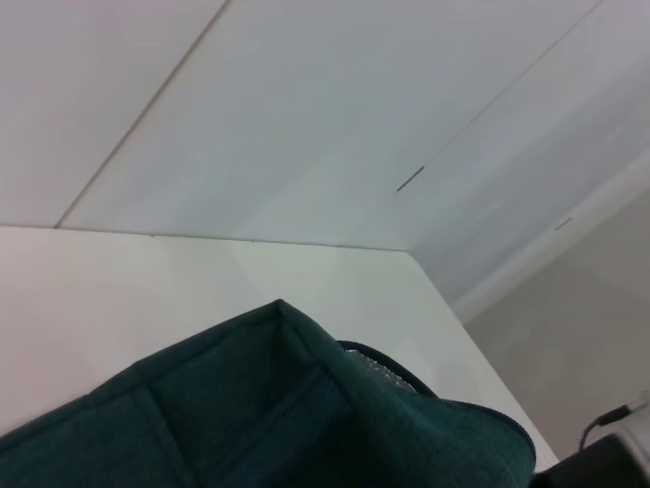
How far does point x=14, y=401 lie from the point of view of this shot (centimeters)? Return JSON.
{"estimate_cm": 34.4}

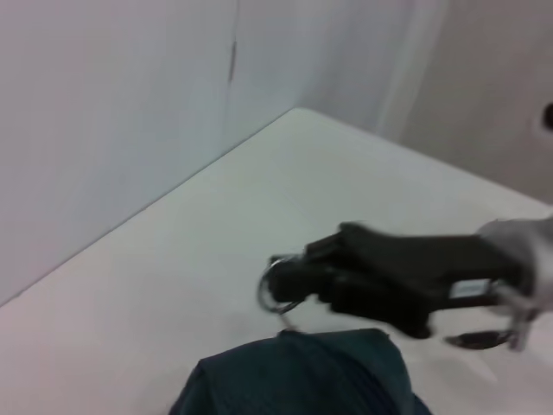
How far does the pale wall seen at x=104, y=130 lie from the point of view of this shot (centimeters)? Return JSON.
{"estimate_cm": 45.1}

